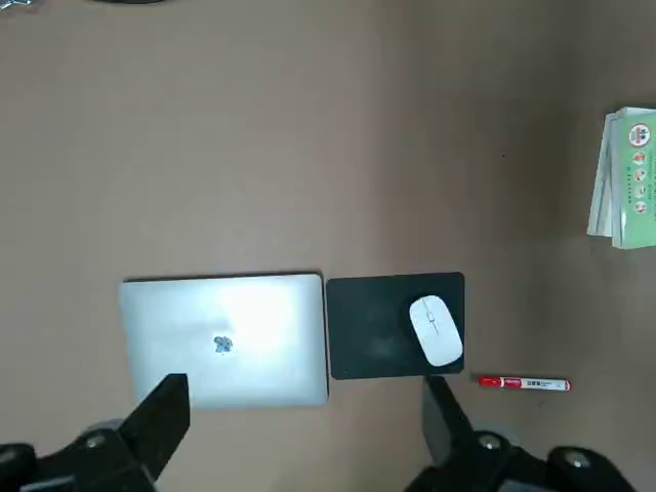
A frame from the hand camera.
From where this photo was taken, how far away is the silver laptop, in cm?
=> 60.3 cm
I'd like the distance from the camera to the book. In cm, please.
=> 53.7 cm
The silver laptop, length end to end, in cm?
=> 30.3 cm
